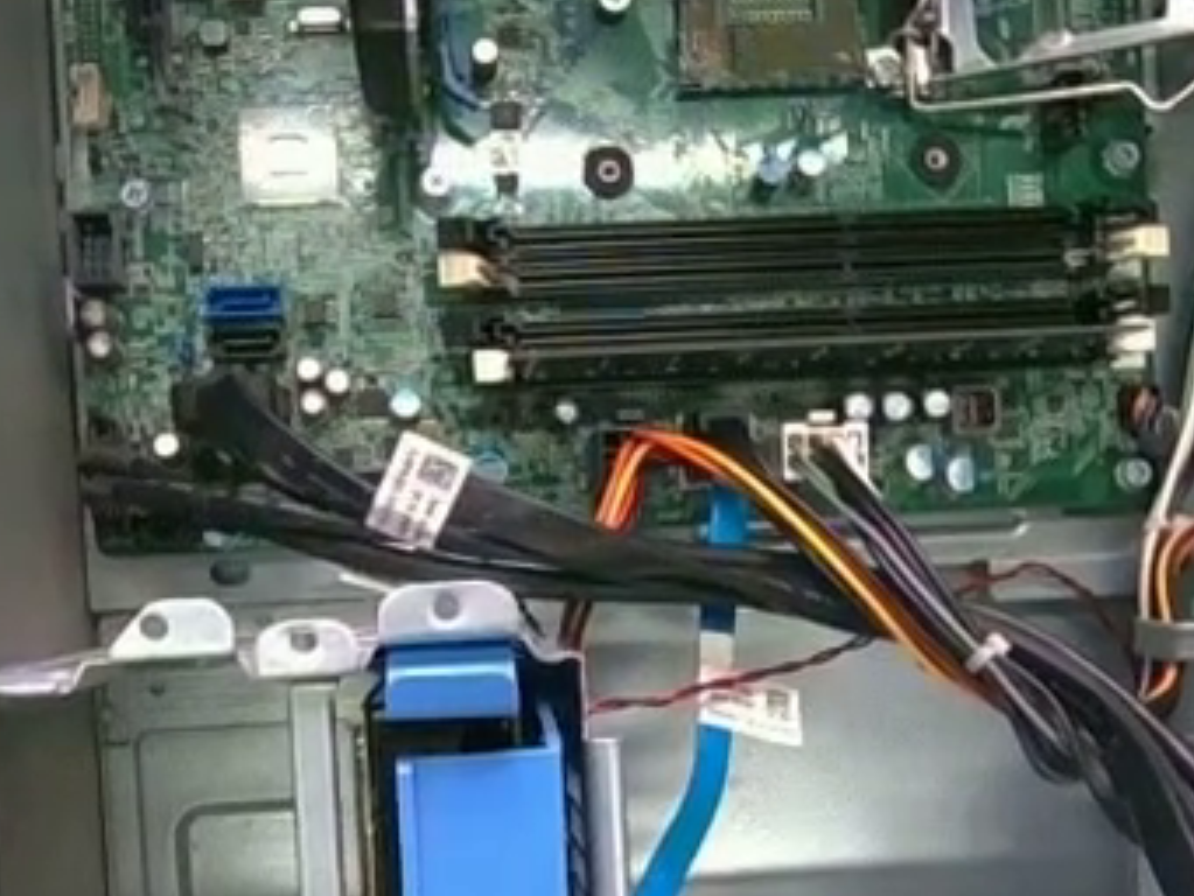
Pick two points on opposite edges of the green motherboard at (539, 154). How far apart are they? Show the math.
True size ≈ 24.3 cm
Opposite edges: (68, 154), (1143, 154)
Size in pixels = 1143 − 68 = 1075 px
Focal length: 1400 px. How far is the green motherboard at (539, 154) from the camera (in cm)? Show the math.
Distance = focal length × true size / size in pixels = 1400 × 24.3 / 1075 = 31.6 cm
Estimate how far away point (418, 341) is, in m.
0.31
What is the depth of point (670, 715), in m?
0.34
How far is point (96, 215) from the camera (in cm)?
29.9
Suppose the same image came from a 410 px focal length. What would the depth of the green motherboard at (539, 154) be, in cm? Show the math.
Distance = focal length × true size / size in pixels = 410 × 24.3 / 1075 = 9.3 cm
